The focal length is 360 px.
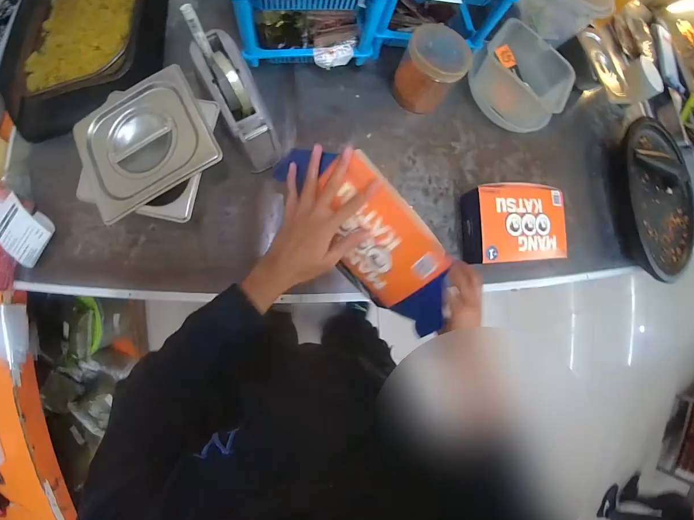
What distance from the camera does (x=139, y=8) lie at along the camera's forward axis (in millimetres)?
424

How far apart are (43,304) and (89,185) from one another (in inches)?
29.33

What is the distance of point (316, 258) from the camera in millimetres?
403

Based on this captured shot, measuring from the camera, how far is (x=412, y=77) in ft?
1.68

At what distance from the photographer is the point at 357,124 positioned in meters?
0.52

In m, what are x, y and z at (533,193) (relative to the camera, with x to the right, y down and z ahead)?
(0.291, -0.095, 0.486)

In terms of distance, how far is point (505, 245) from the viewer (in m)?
0.48

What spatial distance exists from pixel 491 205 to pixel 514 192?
0.05 meters

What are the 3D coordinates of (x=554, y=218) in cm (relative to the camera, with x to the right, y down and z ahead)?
(33.3, -5.7, 49.2)

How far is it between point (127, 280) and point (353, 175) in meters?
0.37

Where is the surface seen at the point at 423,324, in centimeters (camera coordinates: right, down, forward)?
(9.5, 8.0, 42.8)

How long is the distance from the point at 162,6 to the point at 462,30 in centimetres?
56.4

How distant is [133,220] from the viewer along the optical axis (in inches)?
18.30

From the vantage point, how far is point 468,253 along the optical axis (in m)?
0.51

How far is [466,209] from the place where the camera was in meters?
0.52

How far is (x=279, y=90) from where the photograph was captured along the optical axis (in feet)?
1.64

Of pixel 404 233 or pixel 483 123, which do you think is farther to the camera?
pixel 483 123

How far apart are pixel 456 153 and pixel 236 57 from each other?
1.215 feet

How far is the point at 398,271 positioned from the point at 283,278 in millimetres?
130
